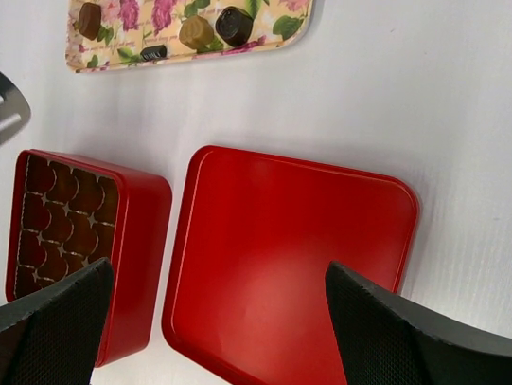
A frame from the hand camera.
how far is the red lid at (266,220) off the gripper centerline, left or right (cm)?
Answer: right: 3.5 centimeters
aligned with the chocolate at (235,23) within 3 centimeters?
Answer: yep
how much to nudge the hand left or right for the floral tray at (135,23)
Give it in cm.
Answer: left: 8.7 centimeters
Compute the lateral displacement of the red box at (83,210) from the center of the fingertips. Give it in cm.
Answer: left: 13.4 centimeters
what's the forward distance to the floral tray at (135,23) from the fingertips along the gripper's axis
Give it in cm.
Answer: 30.4 centimeters
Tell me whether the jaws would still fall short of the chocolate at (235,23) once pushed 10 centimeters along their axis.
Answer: yep
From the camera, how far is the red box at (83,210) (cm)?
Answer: 35.8 centimeters
